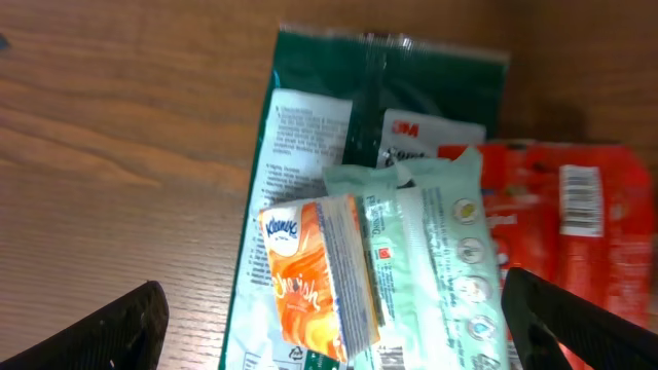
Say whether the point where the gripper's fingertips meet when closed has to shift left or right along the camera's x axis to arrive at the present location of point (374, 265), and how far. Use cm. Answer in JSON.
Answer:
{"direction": "right", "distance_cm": 2.5}

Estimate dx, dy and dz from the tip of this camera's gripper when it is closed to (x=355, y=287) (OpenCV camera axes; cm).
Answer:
(1.4, 1.3, 5.9)

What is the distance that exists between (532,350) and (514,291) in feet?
0.048

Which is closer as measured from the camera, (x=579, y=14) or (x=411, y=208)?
(x=411, y=208)

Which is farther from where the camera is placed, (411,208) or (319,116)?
(319,116)

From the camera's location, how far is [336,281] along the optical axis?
5.82 inches

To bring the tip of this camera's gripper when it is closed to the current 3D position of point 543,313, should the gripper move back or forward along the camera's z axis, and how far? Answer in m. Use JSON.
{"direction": "back", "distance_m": 0.017}

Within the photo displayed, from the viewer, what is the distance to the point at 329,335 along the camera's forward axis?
14.8 centimetres

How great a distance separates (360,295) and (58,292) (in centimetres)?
20.4

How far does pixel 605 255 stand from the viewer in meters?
0.154

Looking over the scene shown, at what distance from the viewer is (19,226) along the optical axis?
220 millimetres

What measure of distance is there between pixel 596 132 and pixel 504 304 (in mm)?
163

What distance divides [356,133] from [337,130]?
0.011 meters

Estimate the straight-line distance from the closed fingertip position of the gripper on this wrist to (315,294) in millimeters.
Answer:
59

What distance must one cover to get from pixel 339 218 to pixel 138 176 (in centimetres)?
14.3

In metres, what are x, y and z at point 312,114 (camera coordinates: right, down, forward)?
(-0.008, -0.041, 0.197)

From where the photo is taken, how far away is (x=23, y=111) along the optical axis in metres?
0.219

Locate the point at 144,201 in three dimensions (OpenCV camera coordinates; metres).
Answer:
(-0.117, 0.012, 0.214)

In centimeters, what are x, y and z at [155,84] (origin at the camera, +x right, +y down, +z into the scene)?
(-11.0, -6.4, 21.4)

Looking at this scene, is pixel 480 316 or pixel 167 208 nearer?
pixel 480 316

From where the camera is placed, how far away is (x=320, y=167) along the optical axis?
7.60 inches

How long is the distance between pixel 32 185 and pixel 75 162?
0.034 meters

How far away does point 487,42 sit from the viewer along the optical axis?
20.1 cm

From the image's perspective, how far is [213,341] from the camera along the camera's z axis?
0.694 ft

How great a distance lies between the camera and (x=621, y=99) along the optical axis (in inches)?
7.73
